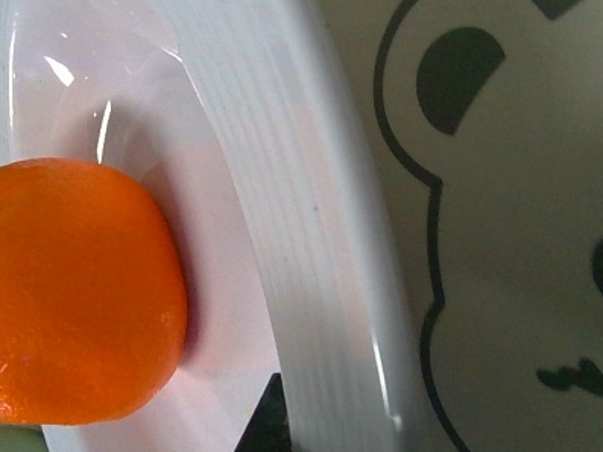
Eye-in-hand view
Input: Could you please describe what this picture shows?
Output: A round orange fruit sits in a glossy white dish, beside a pale surface printed with the dark outline of a cartoon animal face.
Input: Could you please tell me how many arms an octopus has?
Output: Eight arms
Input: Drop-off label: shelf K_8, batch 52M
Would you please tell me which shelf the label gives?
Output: The label gives shelf K_8.
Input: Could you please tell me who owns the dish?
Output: I can't tell from the photo.
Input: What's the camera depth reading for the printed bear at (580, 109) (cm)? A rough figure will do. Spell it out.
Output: Eight centimetres.
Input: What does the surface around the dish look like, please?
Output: Pale, with a dark cartoon print
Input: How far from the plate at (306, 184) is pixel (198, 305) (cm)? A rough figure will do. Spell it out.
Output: Eleven centimetres.
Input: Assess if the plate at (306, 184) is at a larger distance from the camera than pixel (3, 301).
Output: No.
